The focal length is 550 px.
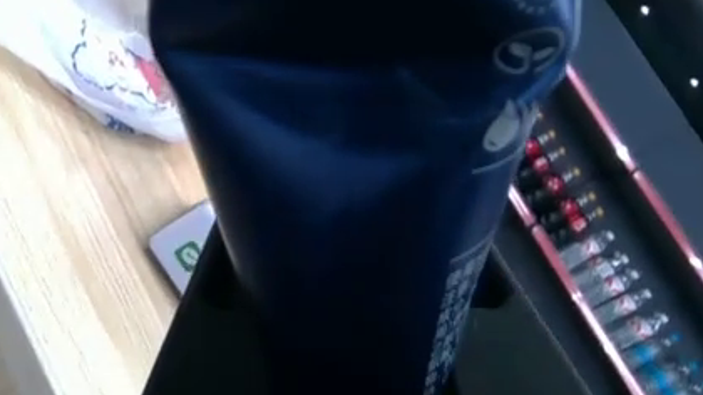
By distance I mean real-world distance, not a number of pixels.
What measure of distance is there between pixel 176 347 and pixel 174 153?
1.500 feet

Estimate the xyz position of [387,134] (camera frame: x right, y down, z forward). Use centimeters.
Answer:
(0.3, -0.6, 4.9)

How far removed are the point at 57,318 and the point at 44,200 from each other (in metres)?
0.076

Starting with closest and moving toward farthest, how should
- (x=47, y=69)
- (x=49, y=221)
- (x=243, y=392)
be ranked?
(x=243, y=392), (x=49, y=221), (x=47, y=69)

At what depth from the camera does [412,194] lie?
0.171 ft

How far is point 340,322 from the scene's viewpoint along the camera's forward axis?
0.061 m

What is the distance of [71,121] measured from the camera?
369 millimetres

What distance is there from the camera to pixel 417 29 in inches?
1.77

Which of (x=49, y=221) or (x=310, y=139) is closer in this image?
(x=310, y=139)

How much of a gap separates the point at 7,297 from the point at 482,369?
25.4cm

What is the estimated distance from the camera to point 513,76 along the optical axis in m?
0.048

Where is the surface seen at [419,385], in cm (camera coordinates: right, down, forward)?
(0.8, 2.3, 6.8)

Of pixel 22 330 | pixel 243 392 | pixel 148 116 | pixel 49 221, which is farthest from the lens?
pixel 148 116

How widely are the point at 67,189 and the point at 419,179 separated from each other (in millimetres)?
335

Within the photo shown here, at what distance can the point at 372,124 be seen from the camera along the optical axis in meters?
0.049

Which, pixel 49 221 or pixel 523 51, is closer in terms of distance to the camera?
pixel 523 51

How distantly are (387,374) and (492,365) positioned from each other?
1.7 cm

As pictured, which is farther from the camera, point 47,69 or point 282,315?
point 47,69

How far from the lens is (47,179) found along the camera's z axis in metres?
0.316

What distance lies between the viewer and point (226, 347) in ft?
0.240

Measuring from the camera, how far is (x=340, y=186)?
0.052m

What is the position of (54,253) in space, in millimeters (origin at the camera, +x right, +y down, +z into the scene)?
(-166, 32, 293)
